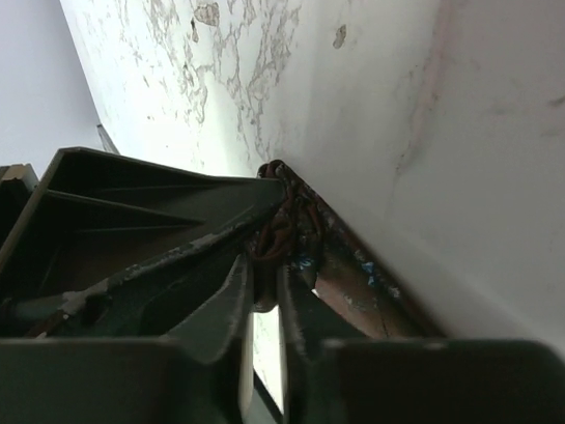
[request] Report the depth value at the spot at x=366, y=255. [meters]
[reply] Its depth is about 0.134 meters.
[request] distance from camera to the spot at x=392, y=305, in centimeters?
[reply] 12.8 centimeters from the camera.
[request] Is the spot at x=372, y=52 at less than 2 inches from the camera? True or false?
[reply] false
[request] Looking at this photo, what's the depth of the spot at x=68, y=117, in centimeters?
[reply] It's roughly 67.3 centimeters from the lens.
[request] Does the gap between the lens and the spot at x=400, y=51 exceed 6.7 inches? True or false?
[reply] false
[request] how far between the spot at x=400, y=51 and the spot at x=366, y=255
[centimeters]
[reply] 6.6 centimeters or so.
